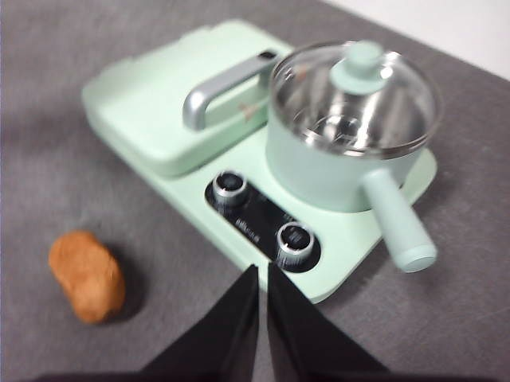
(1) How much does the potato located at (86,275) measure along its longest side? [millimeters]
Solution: roughly 89 millimeters
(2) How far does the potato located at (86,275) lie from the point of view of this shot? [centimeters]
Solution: roughly 31.5 centimeters
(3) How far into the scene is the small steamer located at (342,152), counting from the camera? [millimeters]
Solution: roughly 296 millimeters
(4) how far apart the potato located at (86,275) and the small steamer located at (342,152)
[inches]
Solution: roughly 9.6 inches
